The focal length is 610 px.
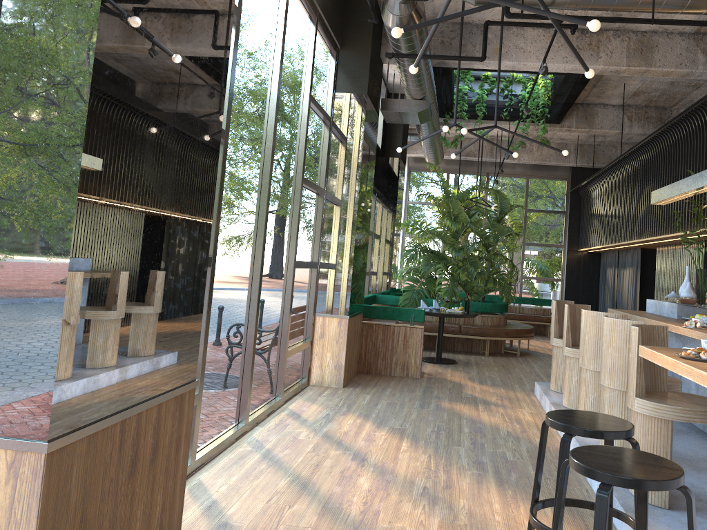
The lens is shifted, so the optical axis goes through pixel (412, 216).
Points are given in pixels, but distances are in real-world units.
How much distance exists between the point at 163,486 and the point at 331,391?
3.95 m

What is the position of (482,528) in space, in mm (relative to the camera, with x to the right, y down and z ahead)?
(381, 1681, 3298)

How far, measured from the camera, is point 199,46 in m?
2.62

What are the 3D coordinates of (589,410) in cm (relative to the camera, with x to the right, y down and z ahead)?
(146, 159, 503)

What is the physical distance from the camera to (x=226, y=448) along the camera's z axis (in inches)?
170

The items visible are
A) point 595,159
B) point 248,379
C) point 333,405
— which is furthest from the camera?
point 595,159

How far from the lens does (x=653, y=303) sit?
688 centimetres

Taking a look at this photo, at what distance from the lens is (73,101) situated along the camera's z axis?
1.89m

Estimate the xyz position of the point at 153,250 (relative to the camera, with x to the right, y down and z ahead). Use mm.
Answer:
(-991, 134, 2351)

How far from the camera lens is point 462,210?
1118 cm

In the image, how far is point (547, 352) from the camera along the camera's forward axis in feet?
36.4

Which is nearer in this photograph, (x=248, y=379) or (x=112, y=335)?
(x=112, y=335)

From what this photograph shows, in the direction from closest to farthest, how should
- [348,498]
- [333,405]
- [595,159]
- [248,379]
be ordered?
1. [348,498]
2. [248,379]
3. [333,405]
4. [595,159]

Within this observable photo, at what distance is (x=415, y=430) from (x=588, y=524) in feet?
6.41

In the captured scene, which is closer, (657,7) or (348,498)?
(348,498)

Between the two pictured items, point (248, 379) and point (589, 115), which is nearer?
point (248, 379)

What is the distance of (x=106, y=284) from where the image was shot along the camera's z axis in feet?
6.74

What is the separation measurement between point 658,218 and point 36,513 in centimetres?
842

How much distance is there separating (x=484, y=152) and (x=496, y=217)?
131 inches

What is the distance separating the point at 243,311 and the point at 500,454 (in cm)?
224

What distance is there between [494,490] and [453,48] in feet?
17.6

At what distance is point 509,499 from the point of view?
12.3 ft

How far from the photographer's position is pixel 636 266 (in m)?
11.3
